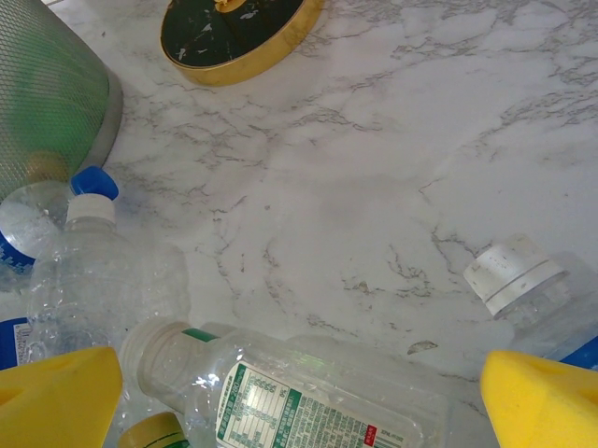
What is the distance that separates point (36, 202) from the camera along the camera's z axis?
0.872ft

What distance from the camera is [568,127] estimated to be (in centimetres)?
19.3

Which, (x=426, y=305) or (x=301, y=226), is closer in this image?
(x=426, y=305)

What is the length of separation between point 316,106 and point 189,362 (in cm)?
18.5

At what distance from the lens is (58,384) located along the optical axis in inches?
2.82

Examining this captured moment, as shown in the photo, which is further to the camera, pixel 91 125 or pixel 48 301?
pixel 91 125

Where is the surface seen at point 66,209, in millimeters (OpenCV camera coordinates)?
(-170, -13, 268)

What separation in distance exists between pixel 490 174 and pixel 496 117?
37 mm

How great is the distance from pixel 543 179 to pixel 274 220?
0.153 meters

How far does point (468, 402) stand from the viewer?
16.7 cm

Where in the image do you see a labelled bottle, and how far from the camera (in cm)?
(308,401), 13.5 cm

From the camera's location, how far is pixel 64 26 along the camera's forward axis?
31.9 cm

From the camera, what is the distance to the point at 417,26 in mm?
253

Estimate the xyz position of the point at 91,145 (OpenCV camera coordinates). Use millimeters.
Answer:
(-180, -71, 316)

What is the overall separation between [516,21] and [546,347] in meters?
0.194

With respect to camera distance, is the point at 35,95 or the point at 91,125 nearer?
the point at 35,95

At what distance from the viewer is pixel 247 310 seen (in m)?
0.225

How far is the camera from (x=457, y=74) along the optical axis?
9.00 inches
